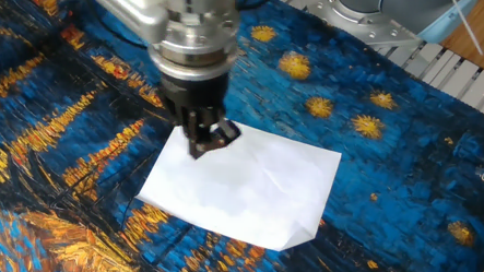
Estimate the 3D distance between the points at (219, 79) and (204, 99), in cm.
2.7
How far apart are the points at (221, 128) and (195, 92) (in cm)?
6.0
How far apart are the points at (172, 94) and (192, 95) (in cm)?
2.3
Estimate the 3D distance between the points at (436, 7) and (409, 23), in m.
0.063
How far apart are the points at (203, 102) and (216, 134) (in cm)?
5.3
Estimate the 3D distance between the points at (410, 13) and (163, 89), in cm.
54.7
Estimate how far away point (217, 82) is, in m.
0.518
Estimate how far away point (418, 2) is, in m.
0.860
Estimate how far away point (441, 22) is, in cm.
86.0
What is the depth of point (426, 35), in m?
0.894
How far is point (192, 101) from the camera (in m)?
0.521
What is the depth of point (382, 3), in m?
0.924
